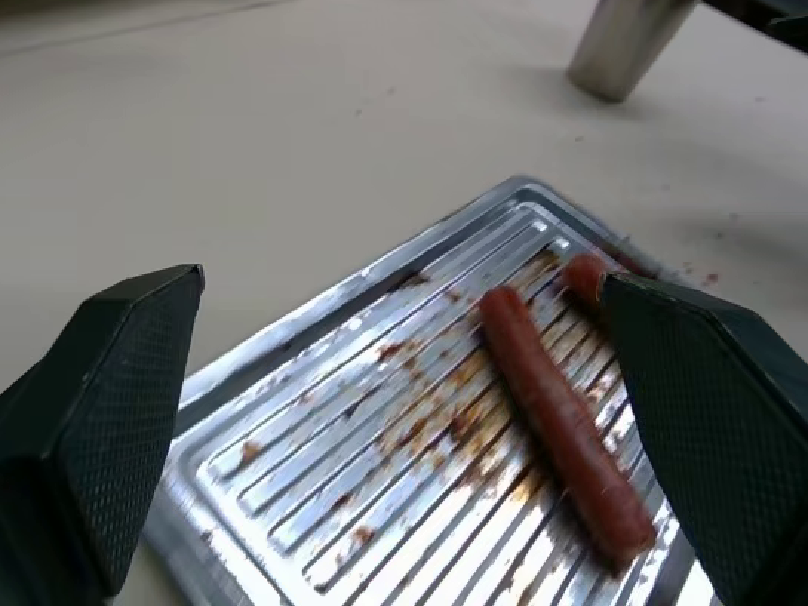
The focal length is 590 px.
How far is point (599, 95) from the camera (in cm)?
39.1
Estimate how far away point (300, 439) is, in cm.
16.4
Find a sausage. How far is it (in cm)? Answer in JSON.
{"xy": [610, 508], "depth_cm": 15.9}
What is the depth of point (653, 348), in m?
0.084
